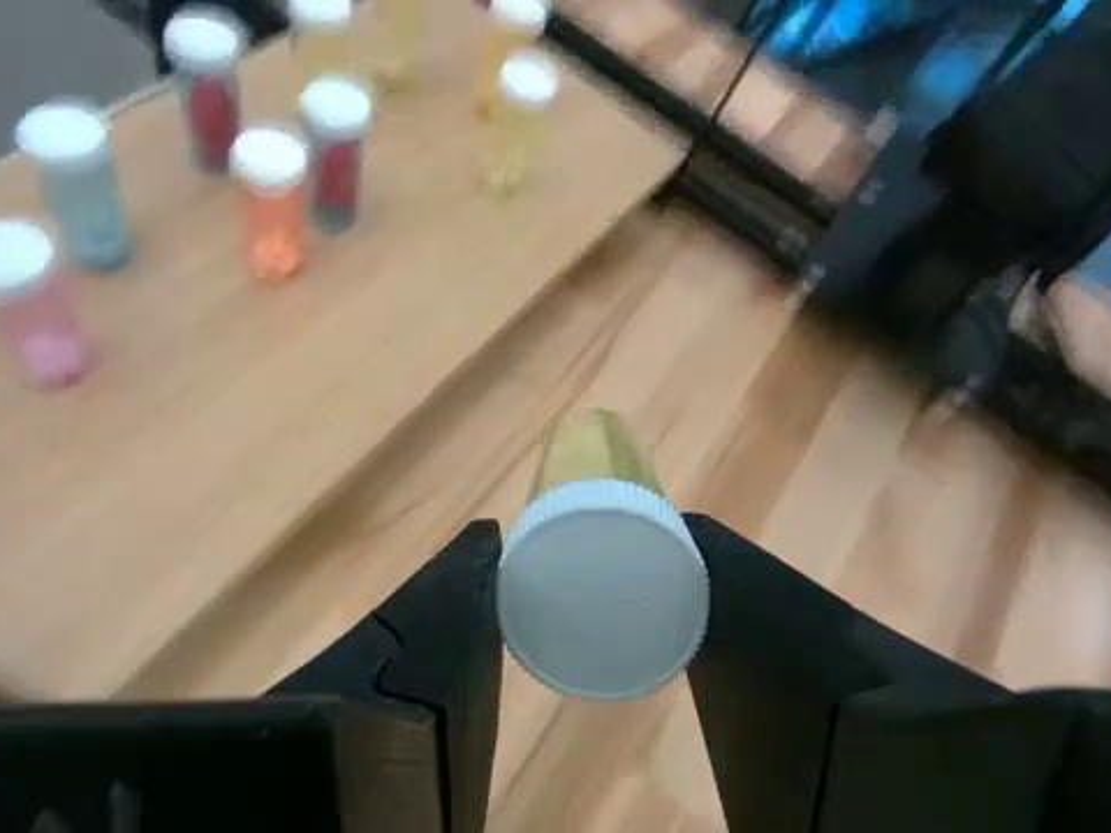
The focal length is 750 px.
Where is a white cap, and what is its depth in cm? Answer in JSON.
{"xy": [602, 570], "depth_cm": 8.8}
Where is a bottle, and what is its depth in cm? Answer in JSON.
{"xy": [1, 257], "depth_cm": 22.1}
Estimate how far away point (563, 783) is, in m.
0.29
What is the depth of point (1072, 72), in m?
0.32
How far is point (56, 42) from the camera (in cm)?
152.4
